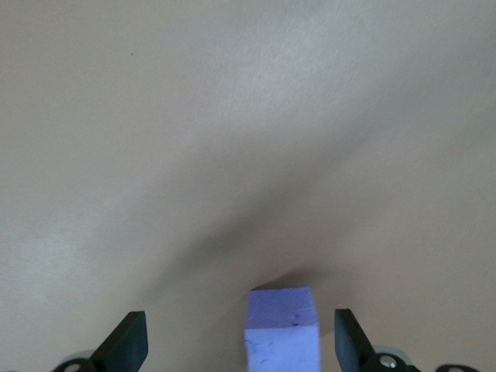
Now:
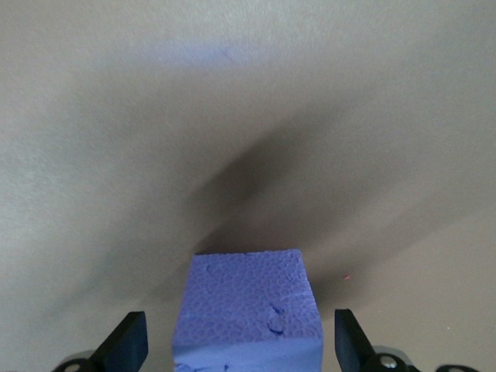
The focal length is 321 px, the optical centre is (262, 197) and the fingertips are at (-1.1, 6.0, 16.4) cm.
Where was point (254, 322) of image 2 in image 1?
[284, 320]
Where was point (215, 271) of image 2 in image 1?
[262, 298]
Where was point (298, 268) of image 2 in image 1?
[308, 296]
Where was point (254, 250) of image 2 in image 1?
[283, 287]
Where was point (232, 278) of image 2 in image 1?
[272, 301]
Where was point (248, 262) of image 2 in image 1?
[280, 294]
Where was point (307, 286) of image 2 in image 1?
[312, 304]
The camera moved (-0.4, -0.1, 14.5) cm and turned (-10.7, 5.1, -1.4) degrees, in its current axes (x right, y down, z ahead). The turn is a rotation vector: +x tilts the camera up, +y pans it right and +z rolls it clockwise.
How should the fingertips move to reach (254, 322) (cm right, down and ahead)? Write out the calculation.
Same point in image 1: (284, 320)
Lens distortion: small
Corrected for the turn = (284, 320) rotated by (10.7, -5.1, 1.4) degrees = (253, 255)
Parallax in y = 255 - 322 = -67 px
Pixels from centre = 255 - 197 = 58 px
Depth = (focal length · move down - pixels from centre · move ahead) / parallax = (321 · (-0.1) - 58 · 14.5) / (-67) = (-32.1 - 841) / (-67) = -873.1 / (-67) = 13.0 cm
Right of the camera = (x - centre x) · depth / focal length = (254 - 262) · 13.0 / 321 = -0.3 cm
Down from the camera = (y - centre y) · depth / focal length = (322 - 197) · 13.0 / 321 = 5.1 cm
Offset = (right, down, depth) - fingertips = (-0.3, 5.1, 13.0) - (-1.1, 6.0, 16.4) = (0.8, -0.9, -3.4) cm
Would the fingertips close on that exact spot? maybe
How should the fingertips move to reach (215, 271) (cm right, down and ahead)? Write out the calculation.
Same point in image 1: (262, 298)
Lens distortion: small
Corrected for the turn = (262, 298) rotated by (10.7, -5.1, 1.4) degrees = (232, 235)
Parallax in y = 235 - 271 = -36 px
Pixels from centre = 235 - 197 = 38 px
Depth = (focal length · move down - pixels from centre · move ahead) / parallax = (321 · (-0.1) - 38 · 14.5) / (-36) = (-32.1 - 551) / (-36) = -583.1 / (-36) = 16.2 cm
Right of the camera = (x - centre x) · depth / focal length = (215 - 262) · 16.2 / 321 = -2.4 cm
Down from the camera = (y - centre y) · depth / focal length = (271 - 197) · 16.2 / 321 = 3.7 cm
Offset = (right, down, depth) - fingertips = (-2.4, 3.7, 16.2) - (-1.1, 6.0, 16.4) = (-1.3, -2.3, -0.2) cm
Would the fingertips close on that exact spot? no
